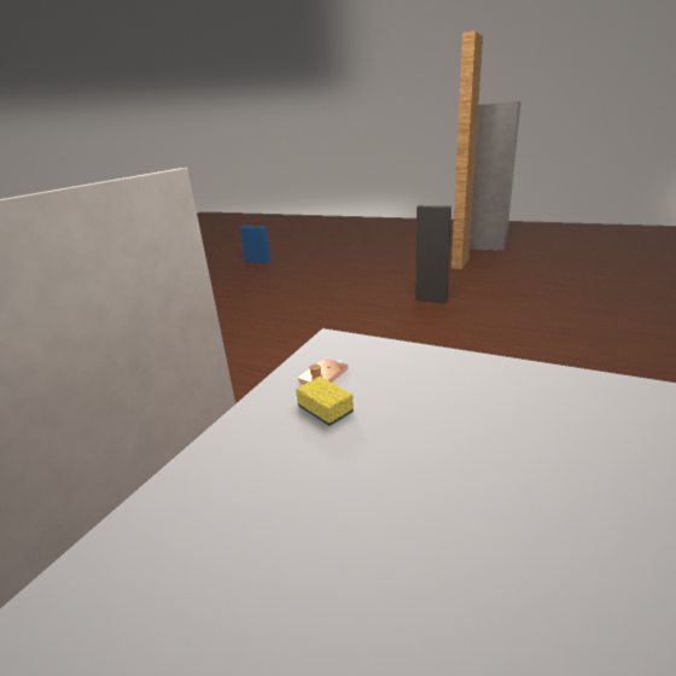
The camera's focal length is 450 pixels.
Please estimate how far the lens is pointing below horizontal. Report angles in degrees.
approx. 26°
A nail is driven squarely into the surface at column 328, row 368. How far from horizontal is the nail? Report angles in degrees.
approx. 89°
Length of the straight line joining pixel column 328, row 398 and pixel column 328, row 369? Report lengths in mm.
approx. 143 mm
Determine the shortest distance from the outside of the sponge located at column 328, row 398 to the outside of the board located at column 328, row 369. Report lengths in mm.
approx. 8 mm
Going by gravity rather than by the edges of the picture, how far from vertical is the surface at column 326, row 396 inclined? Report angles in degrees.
approx. 90°
